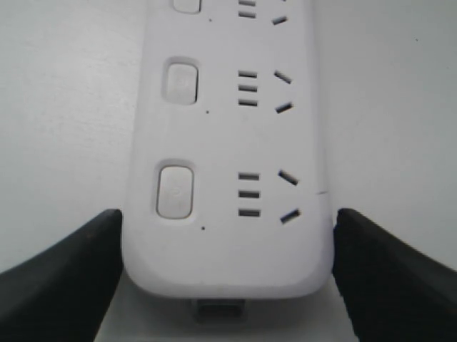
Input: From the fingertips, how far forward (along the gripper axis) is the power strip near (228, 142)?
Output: Around 0.017 m
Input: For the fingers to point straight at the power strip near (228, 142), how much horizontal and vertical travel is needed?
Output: 0.001 m to the left; 0.032 m up
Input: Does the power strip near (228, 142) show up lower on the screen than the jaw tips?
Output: No
